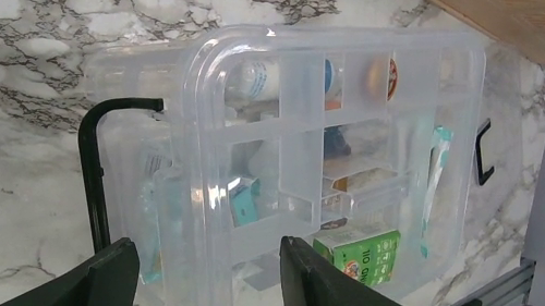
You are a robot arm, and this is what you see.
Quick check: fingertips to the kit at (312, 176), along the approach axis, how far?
4.6cm
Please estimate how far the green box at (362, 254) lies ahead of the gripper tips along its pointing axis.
4.1cm
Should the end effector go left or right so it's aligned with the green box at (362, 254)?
Right
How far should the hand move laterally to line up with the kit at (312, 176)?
Right: 4.5cm
